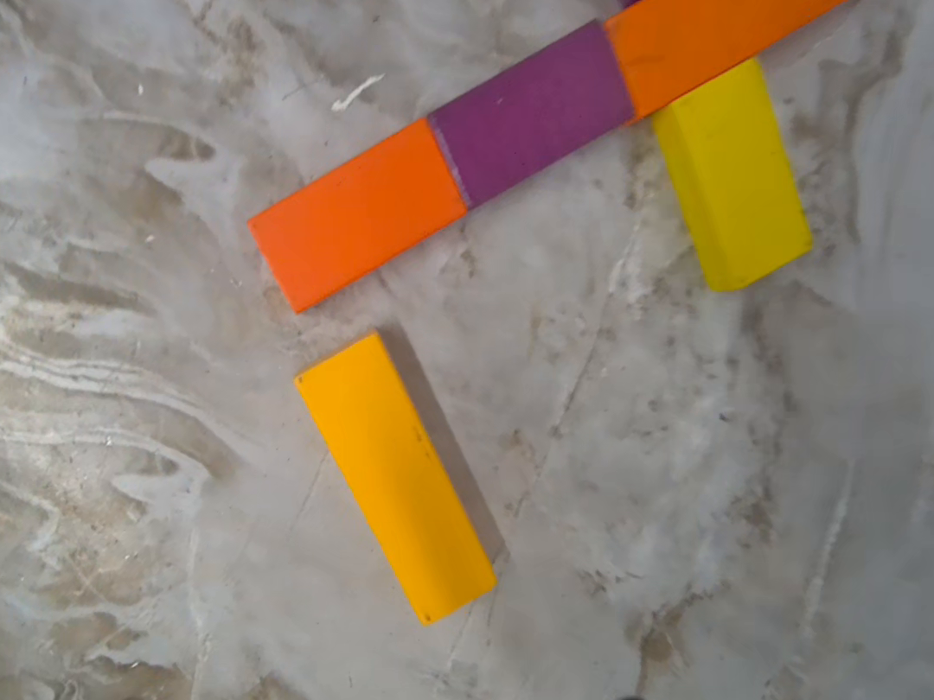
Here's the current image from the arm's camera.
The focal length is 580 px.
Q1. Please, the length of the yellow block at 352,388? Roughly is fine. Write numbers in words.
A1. eighty-nine millimetres

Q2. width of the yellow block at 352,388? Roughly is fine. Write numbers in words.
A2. twenty-nine millimetres

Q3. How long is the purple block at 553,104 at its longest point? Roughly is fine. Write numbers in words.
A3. fifty-eight millimetres

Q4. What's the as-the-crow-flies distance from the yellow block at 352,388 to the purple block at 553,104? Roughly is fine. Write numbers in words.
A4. one hundred millimetres

